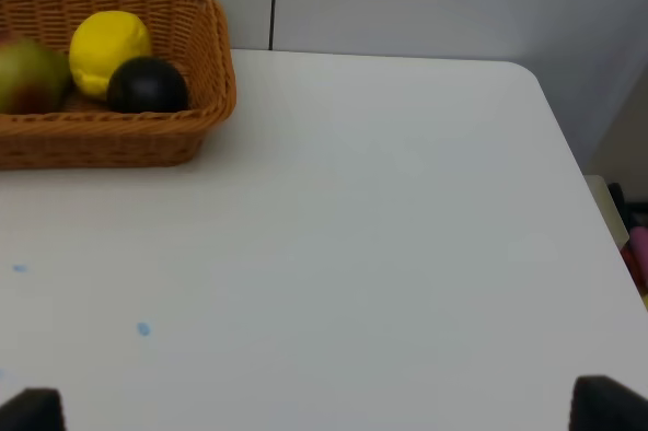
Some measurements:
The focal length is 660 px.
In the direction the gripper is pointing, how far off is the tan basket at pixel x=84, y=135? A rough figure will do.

Moving straight along its axis, the tool tip reaches the level of the tan basket at pixel x=84, y=135 after 37 cm.

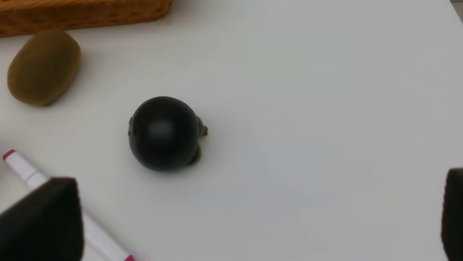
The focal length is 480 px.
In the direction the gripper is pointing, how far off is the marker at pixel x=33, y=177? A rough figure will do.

Moving straight along its axis, the tool tip reaches the level of the marker at pixel x=33, y=177 after 24 cm.

